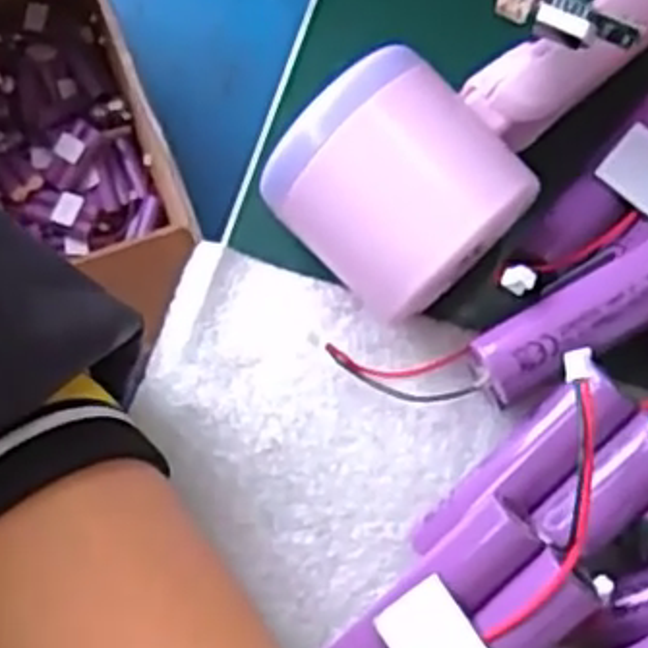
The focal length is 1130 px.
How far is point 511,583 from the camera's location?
27.1 cm

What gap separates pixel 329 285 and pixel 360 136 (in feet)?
0.17

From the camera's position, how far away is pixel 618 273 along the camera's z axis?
0.28 meters

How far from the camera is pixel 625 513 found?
0.28 m

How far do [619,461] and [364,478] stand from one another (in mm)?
69

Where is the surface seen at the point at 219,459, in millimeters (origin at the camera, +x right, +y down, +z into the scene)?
(-29, 37, 309)

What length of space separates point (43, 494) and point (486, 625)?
0.358 ft

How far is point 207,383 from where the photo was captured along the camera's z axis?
1.041ft

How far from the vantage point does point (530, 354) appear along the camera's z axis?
0.919ft

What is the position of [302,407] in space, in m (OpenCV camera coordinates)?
(-0.006, 0.023, 0.314)

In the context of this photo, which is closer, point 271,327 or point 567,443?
point 567,443

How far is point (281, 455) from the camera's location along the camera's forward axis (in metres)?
0.31

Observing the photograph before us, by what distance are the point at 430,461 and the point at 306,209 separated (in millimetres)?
76

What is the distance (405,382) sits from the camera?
1.033ft

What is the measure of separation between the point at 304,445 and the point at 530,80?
0.375ft

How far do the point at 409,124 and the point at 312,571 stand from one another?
12.0cm

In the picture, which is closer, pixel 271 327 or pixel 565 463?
pixel 565 463

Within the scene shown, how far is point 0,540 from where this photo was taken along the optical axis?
24.7 cm

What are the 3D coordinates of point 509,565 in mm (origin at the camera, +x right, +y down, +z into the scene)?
(45, 58, 271)

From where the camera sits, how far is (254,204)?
1.061ft
